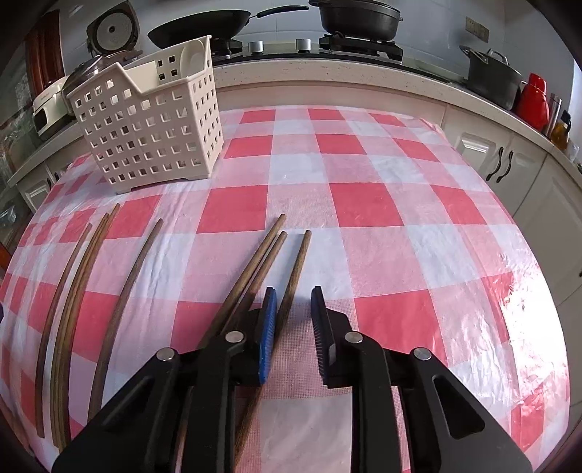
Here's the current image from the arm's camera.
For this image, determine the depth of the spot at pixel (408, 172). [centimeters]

About 22.4 centimeters from the camera.

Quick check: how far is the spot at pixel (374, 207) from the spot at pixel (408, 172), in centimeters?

roughly 8.7 centimeters

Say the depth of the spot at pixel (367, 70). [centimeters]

29.7 centimeters, roughly.

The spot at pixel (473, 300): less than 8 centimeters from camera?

Nope

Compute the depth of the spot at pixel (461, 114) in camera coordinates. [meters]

Its depth is about 0.352 meters.

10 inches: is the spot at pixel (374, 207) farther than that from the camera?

Nope

